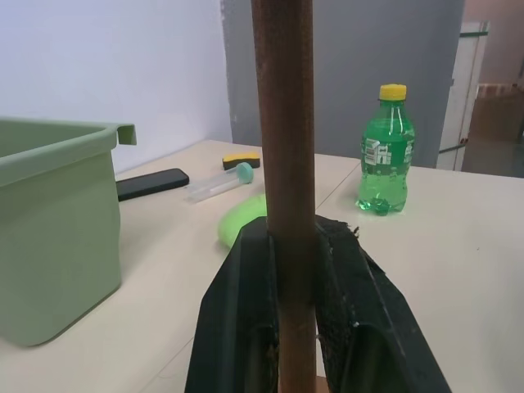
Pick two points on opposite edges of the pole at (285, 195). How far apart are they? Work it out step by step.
Actual size ≈ 1.2 cm
Edge pixels: (266, 196), (314, 195)
Size in pixels = sqrt((314 - 266)^2 + (196 - 195)^2) = 48 px
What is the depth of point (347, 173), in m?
0.553
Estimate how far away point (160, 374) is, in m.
0.223
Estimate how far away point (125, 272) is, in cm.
32.9
